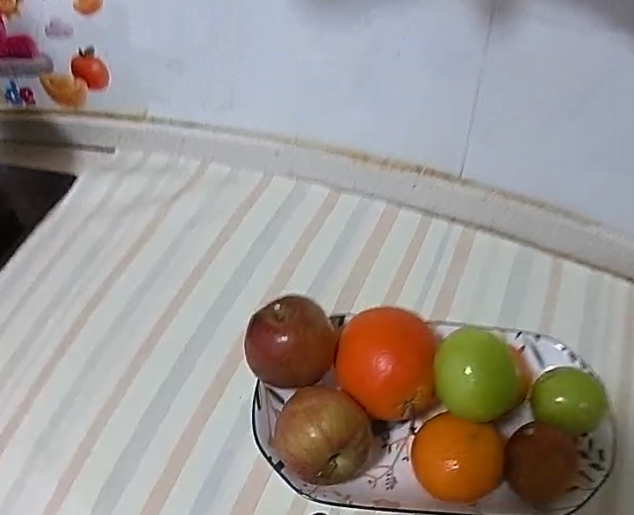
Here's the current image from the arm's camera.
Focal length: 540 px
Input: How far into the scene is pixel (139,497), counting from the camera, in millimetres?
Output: 355 mm.
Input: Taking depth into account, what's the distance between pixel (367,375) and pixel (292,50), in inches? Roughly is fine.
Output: 12 in.
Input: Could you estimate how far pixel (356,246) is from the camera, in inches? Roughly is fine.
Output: 20 in.
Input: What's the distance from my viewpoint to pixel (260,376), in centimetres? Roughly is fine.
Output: 36 cm.
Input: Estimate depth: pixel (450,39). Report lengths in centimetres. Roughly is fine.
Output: 42 cm.
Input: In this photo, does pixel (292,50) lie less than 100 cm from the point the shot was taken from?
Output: Yes.
